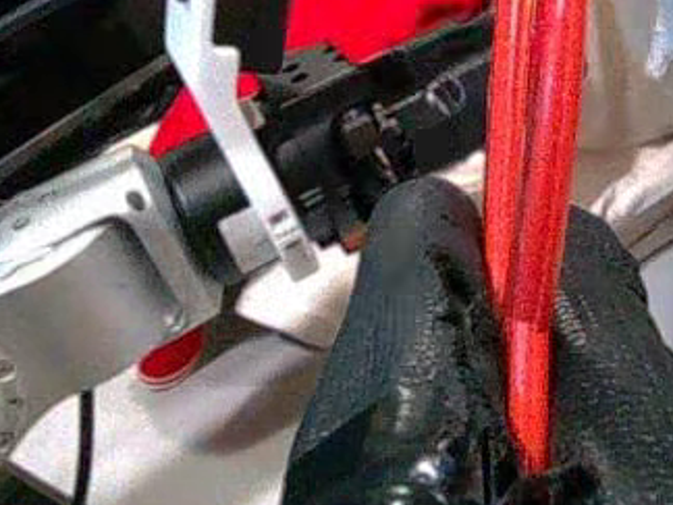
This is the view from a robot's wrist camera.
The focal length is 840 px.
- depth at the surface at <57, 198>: 10.3 in
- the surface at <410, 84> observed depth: 10.5 in
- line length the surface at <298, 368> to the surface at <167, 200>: 6.6 in
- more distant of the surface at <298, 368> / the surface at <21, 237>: The surface at <298, 368>
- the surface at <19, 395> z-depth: 9.9 in
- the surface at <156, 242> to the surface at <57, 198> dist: 1.4 in
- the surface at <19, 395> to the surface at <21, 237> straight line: 1.8 in
